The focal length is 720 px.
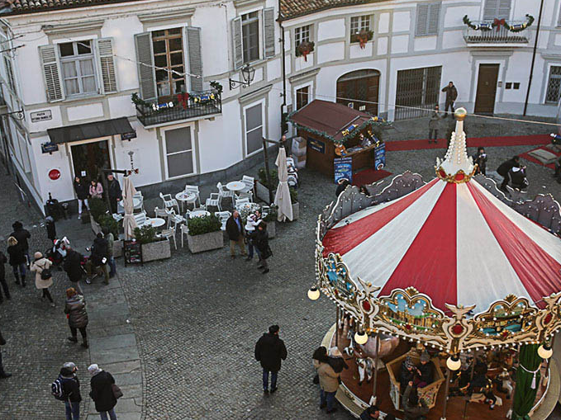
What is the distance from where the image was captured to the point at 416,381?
12.8 metres

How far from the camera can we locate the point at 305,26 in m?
26.2

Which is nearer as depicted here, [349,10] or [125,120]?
[125,120]

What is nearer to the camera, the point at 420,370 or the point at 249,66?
the point at 420,370

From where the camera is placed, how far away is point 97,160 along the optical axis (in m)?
22.5

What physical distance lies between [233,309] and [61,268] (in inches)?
201

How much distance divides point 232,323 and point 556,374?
6867 millimetres

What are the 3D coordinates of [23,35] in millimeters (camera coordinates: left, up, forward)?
(7138, 4845, 19685)

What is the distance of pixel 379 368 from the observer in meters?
13.8

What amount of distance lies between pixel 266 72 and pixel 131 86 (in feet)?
17.2

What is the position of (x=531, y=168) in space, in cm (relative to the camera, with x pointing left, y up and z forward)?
(-864, 142, 2526)

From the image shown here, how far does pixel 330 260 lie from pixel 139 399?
479 cm

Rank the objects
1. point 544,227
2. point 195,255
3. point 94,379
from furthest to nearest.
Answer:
point 195,255, point 544,227, point 94,379

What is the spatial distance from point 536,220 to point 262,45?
12.4 meters

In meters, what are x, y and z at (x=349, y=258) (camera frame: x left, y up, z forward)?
(-1.28, -0.91, 13.48)

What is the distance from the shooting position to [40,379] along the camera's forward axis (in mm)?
14516

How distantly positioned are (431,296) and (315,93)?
16581mm

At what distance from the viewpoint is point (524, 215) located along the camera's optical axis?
15106mm

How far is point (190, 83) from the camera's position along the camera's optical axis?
22.4 metres

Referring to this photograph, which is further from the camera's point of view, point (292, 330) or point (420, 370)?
point (292, 330)

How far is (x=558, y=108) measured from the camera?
26.5 m

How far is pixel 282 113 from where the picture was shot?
86.4 ft

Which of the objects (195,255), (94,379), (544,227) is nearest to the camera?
(94,379)
